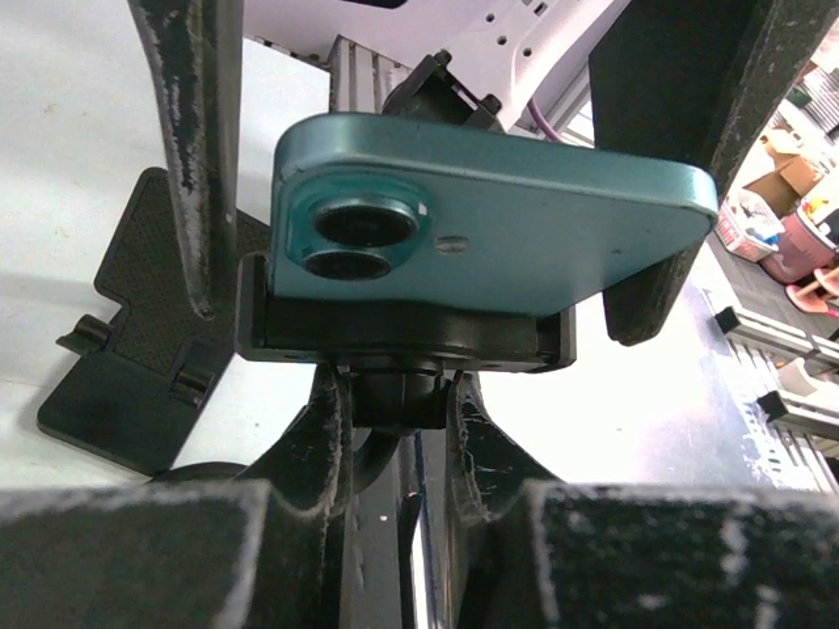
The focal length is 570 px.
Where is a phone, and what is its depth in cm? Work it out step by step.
Location: (469, 219)
Edge pixels: (272, 201), (705, 233)
Size in the image = sqrt((705 - 272)**2 + (233 - 201)**2) = 434 px
Physical size ~ 6.8 cm
Distance from the camera = focal length * physical size / size in the image = 570 * 6.8 / 434 = 8.9 cm
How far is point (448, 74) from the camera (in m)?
0.377
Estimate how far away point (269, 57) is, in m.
0.578
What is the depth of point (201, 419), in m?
0.323
